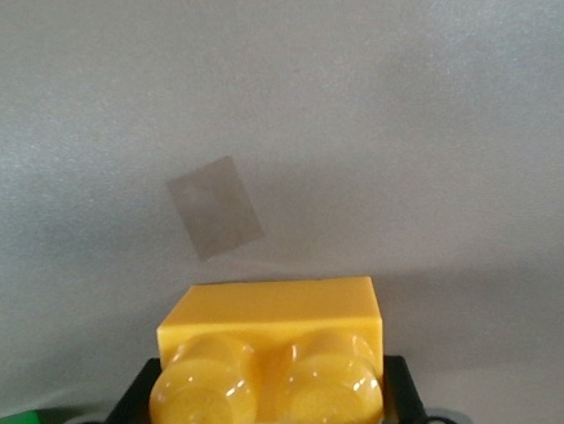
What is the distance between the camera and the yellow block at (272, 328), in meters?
Measured from the camera, the yellow block at (272, 328) is 0.139 m away.
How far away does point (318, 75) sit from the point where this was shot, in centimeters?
Point (318, 75) sits 16.1 cm from the camera.
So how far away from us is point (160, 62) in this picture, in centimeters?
In camera coordinates, point (160, 62) has a depth of 16.4 cm.
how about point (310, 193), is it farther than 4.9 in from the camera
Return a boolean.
true
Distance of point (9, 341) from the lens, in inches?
Point (9, 341) has a depth from the camera of 7.3 in.
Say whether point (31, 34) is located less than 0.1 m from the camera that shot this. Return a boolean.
false
